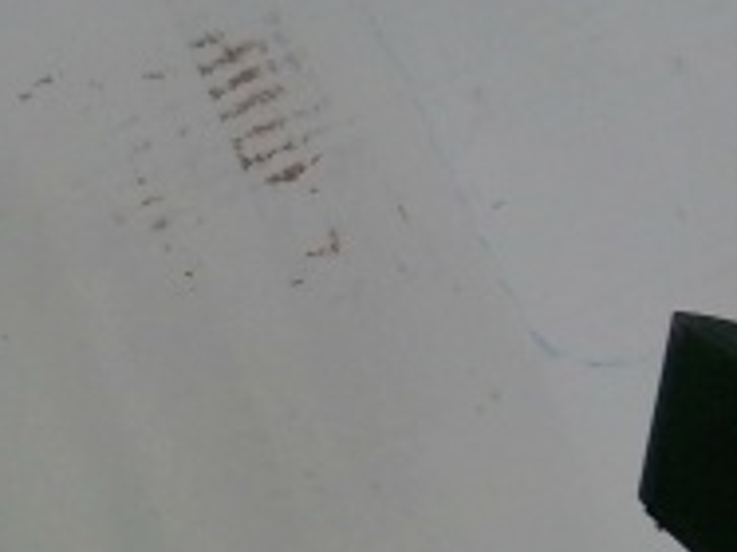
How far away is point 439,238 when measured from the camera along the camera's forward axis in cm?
35.2

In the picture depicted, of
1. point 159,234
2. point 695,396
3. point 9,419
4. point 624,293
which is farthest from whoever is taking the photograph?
point 624,293

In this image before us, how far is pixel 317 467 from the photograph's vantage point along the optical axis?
1.039 ft

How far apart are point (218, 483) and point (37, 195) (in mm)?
130

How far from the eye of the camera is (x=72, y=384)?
30.1 cm

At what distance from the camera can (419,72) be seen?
0.370 m

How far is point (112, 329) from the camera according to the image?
310 mm

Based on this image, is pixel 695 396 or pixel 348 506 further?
pixel 348 506

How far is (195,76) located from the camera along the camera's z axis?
13.57 inches

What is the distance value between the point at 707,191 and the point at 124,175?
237 millimetres

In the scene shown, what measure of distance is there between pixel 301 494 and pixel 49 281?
0.404 feet

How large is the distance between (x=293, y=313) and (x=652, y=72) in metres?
0.188

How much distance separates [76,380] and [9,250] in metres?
0.057

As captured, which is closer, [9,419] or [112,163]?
[9,419]

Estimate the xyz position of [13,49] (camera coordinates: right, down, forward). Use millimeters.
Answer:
(-143, -93, 329)

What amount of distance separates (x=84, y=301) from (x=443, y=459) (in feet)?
0.480

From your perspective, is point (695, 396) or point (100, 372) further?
point (100, 372)

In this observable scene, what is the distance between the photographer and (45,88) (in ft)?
1.075

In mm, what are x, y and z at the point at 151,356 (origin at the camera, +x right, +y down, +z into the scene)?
(-81, 30, 311)

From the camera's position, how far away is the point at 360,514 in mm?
316

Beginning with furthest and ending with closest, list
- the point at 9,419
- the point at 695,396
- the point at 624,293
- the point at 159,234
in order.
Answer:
1. the point at 624,293
2. the point at 159,234
3. the point at 9,419
4. the point at 695,396

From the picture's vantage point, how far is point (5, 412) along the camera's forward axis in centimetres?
29.3

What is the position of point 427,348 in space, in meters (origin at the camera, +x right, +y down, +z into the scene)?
(0.021, 0.028, 0.339)
